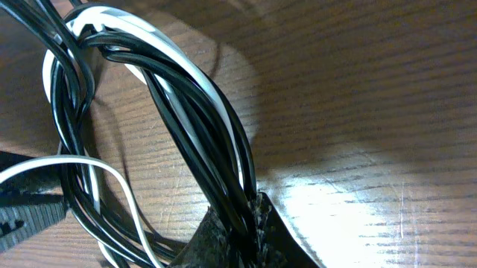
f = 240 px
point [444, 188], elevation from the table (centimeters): 0.0
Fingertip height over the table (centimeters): 2.4
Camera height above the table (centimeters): 10.4
